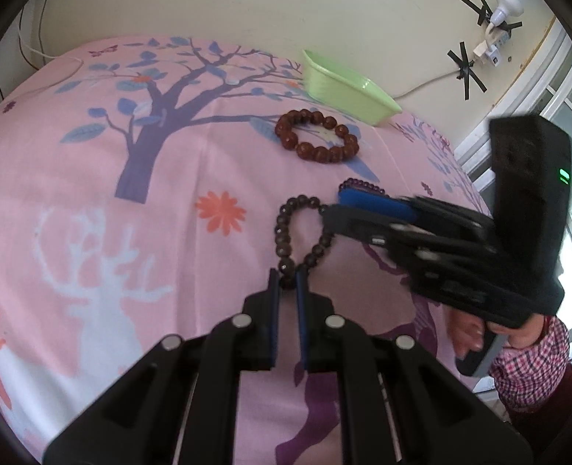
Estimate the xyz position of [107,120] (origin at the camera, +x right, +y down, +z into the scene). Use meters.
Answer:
(-0.155, -0.095, 0.133)

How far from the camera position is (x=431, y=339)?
6.06 inches

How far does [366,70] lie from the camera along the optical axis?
0.392 metres

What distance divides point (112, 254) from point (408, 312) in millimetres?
210

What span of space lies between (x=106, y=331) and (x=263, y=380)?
0.084m

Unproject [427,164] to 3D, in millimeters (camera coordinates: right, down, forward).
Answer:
(266, -126, 354)

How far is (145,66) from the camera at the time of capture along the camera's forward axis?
19.5 cm

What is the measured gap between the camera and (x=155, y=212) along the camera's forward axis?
0.119 m

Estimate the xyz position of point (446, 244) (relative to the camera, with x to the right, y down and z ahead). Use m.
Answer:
(0.077, 0.006, 0.089)

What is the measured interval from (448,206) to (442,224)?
0.76 inches

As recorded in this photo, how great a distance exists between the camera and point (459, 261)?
87mm

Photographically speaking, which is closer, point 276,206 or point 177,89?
point 276,206

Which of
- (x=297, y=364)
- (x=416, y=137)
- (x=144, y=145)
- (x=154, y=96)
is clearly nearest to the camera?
(x=297, y=364)

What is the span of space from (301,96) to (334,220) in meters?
0.232

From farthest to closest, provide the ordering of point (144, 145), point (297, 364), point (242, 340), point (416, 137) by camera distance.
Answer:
point (416, 137), point (144, 145), point (297, 364), point (242, 340)

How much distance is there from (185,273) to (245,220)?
51 millimetres

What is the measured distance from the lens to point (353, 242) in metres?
0.169

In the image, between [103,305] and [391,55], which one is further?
[391,55]

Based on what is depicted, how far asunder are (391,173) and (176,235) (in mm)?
253

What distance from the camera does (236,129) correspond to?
0.185m

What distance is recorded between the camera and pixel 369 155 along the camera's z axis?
25.8 cm

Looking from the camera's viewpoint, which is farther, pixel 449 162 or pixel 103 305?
pixel 449 162

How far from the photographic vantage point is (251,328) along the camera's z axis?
0.076 m
